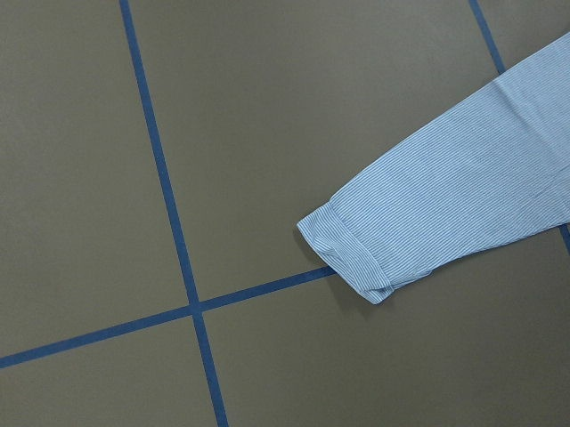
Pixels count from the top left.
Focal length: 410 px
### distance from camera to the spot at pixel <231, 373>?
a. 22.3 centimetres
b. 40.4 centimetres
b. 40.4 centimetres

### What distance separates the spot at pixel <441, 88> from the camera?
a. 98.9 centimetres
b. 47.0 centimetres
b. 47.0 centimetres

### Guess how far the spot at pixel <72, 204> is from the lens.
a. 42.5 centimetres
b. 99.6 centimetres
c. 27.8 centimetres
d. 65.1 centimetres
a. 42.5 centimetres

### does the camera sit more than 22 centimetres from the spot at pixel <391, 240>
a. No
b. Yes
b. Yes

